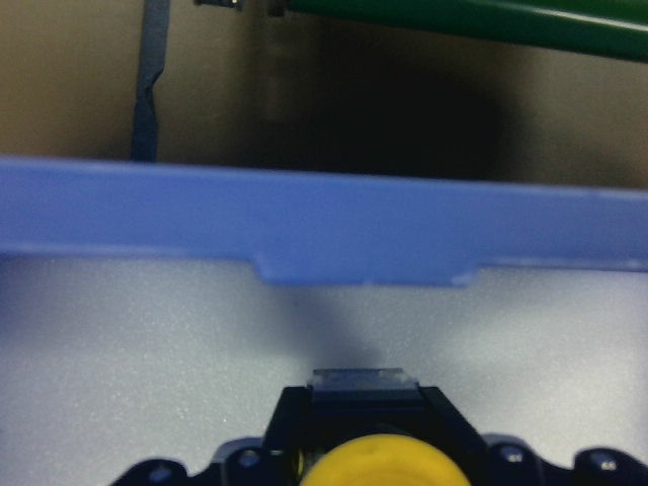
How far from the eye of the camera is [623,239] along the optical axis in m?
0.07

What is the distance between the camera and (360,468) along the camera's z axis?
0.10 meters

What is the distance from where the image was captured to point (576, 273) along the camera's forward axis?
19.1 cm

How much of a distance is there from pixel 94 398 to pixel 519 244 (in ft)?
0.52

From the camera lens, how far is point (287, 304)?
0.585ft

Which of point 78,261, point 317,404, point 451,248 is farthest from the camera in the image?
point 78,261

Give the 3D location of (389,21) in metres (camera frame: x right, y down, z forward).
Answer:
(0.018, -0.068, 0.145)

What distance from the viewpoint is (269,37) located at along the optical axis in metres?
0.20

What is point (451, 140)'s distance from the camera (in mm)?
211

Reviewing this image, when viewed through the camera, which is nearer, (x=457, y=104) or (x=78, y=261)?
(x=78, y=261)

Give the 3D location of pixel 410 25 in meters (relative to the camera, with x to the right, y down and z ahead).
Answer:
(0.025, -0.067, 0.146)

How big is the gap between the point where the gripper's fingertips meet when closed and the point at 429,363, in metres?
0.04

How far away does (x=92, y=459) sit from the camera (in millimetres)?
163

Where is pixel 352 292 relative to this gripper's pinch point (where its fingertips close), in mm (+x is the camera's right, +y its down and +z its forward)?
(-2, -40, 23)

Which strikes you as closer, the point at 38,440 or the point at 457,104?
the point at 38,440

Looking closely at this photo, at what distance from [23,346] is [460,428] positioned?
14.7 centimetres

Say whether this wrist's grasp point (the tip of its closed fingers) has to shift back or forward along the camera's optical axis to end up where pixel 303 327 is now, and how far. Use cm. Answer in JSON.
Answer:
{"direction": "forward", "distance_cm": 1.9}

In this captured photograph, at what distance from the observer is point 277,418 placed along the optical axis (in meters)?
0.13

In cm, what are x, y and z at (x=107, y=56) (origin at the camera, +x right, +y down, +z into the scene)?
(-9.1, -7.5, 19.0)

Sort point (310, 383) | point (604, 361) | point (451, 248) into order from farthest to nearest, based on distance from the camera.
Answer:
point (604, 361) > point (310, 383) > point (451, 248)

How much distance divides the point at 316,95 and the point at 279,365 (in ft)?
0.37

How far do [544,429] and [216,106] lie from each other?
18.7 cm

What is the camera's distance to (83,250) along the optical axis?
57 mm

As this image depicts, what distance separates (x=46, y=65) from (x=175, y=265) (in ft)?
0.33

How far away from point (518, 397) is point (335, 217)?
0.518 ft

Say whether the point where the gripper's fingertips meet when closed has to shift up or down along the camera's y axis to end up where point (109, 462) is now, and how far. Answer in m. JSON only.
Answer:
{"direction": "down", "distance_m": 0.018}

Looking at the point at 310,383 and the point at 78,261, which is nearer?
the point at 310,383
